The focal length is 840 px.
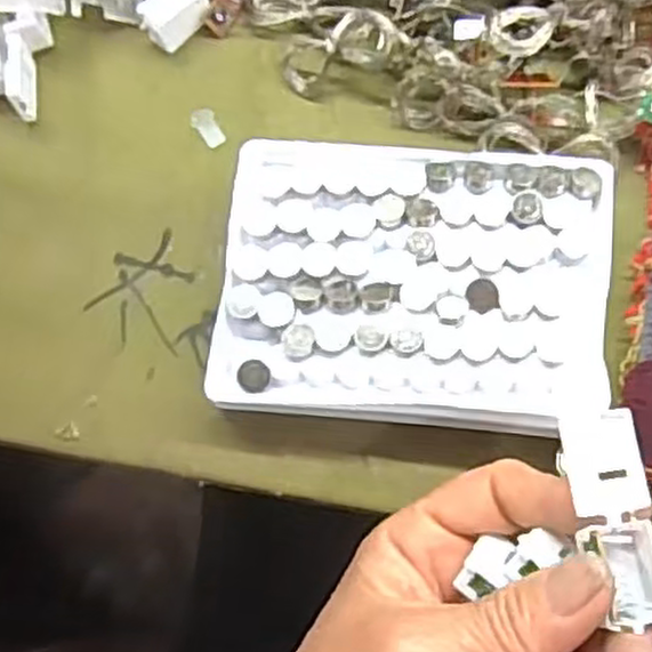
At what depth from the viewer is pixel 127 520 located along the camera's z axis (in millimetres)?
1062

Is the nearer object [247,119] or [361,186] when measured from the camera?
[361,186]

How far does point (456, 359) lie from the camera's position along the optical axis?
266mm

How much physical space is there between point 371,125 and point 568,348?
123 mm

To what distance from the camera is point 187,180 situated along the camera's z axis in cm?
33.0

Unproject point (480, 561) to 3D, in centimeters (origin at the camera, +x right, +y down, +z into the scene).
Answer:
(4.3, 6.6, 23.1)

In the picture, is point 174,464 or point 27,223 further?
point 27,223

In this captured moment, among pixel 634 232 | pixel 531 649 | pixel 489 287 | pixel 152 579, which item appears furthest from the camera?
pixel 152 579

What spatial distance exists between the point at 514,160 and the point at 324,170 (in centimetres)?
6.6

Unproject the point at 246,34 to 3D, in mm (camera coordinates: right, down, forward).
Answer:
(-31, -117, 347)

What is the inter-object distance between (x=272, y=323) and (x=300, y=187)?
1.94 inches

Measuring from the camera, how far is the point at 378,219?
28.7 cm

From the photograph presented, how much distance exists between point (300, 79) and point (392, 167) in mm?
65

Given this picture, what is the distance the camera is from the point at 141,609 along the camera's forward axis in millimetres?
1061

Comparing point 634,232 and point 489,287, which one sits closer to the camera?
point 489,287

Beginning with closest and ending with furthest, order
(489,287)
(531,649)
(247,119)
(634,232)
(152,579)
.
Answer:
(531,649), (489,287), (634,232), (247,119), (152,579)

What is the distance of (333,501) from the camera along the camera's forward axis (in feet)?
0.94

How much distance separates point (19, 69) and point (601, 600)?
11.03 inches

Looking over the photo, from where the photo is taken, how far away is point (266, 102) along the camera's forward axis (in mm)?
334

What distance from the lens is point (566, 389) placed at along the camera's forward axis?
0.849 feet

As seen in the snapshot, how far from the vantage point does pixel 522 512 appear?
231mm

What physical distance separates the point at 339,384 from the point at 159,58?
16.0cm

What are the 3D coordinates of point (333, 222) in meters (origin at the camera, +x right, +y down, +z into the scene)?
(0.003, -0.035, 0.289)
